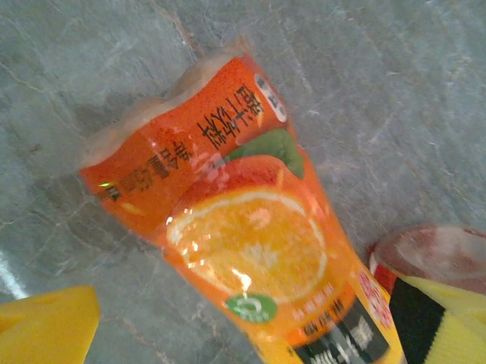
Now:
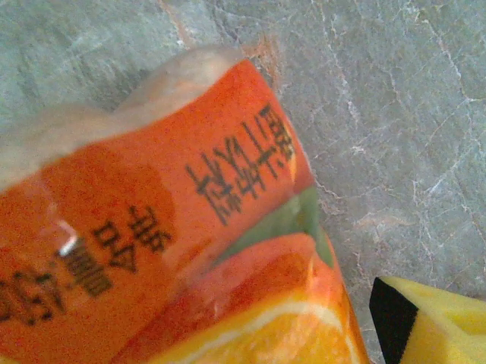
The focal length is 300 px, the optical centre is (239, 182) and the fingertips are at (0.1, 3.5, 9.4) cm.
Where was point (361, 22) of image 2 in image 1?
[305, 22]
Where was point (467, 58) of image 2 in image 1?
[385, 43]
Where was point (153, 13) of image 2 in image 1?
[164, 24]
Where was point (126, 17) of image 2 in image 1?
[147, 28]
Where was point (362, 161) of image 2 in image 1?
[317, 120]
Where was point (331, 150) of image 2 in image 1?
[294, 113]
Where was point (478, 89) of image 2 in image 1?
[396, 65]
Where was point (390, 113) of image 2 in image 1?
[334, 85]
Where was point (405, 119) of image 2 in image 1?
[345, 89]
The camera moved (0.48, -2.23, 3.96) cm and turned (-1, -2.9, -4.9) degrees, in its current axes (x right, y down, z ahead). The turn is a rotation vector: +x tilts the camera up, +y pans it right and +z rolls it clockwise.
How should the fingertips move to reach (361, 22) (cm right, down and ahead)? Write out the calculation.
Same point in image 1: (305, 22)
Lens distortion: small
Without the rotation = (305, 22) rotated by (1, 2.9, 4.9) degrees = (336, 20)
Shift in x = 336 - 361 = -25 px
Pixels from centre = 336 - 239 = 97 px
Depth = (focal length * move right - pixels from centre * move ahead) / shift = (300 * 0.48 - 97 * 3.96) / (-25) = (144 - 384.12) / (-25) = -240.12 / (-25) = 9.6 cm
Right of the camera = (x - centre x) * depth / focal length = (361 - 239) * 9.6 / 300 = 3.9 cm
Down from the camera = (y - centre y) * depth / focal length = (22 - 182) * 9.6 / 300 = -5.1 cm
From the fingertips = (right, down, depth) - fingertips = (3.9, -5.1, 9.6) - (0.1, 3.5, 9.4) = (3.8, -8.6, 0.2) cm
Would the fingertips close on that exact spot? no
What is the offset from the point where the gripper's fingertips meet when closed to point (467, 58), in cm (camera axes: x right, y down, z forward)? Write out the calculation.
Same point in image 1: (385, 43)
Lens distortion: small
Without the rotation = (385, 43) rotated by (1, 2.9, 4.9) degrees = (418, 47)
Shift in x = 418 - 467 = -49 px
Pixels from centre = 418 - 239 = 179 px
Depth = (focal length * move right - pixels from centre * move ahead) / shift = (300 * 0.48 - 179 * 3.96) / (-49) = (144 - 708.84) / (-49) = -564.84 / (-49) = 11.5 cm
Right of the camera ≈ 8.9 cm
Down from the camera ≈ -4.8 cm
From the fingertips = (right, down, depth) - fingertips = (8.9, -4.8, 11.5) - (0.1, 3.5, 9.4) = (8.8, -8.3, 2.1) cm
Would the fingertips close on that exact spot? no
